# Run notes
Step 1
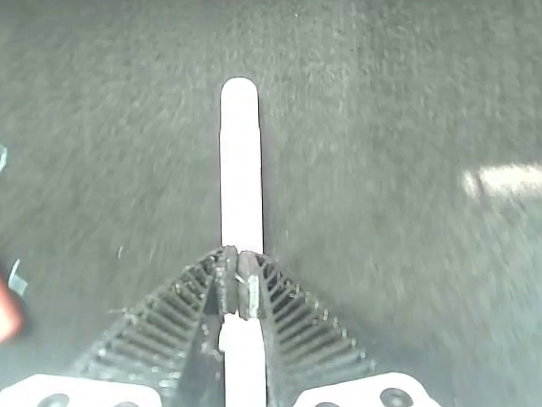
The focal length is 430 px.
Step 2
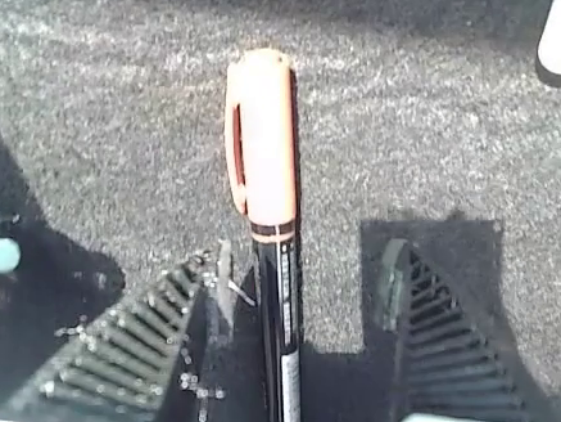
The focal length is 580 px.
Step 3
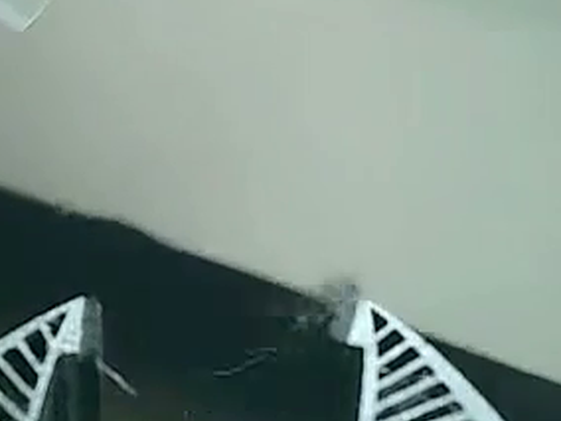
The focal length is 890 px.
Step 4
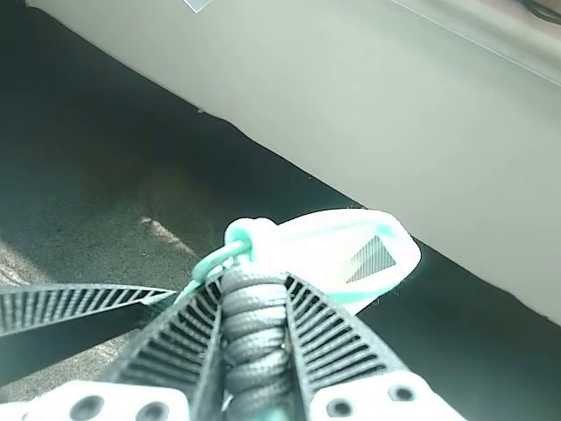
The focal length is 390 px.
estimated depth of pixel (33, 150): 475 mm
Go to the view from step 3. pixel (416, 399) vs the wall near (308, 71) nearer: pixel (416, 399)
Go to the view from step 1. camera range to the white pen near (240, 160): 145 mm
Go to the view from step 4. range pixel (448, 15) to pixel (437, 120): 94 mm
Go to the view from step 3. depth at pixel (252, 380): 493 mm
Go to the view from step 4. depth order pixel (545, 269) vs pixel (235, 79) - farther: pixel (235, 79)
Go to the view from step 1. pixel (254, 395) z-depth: 134 mm
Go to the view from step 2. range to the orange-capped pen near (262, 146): 137 mm
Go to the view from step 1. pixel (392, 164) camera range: 147 mm
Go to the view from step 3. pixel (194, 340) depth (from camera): 511 mm
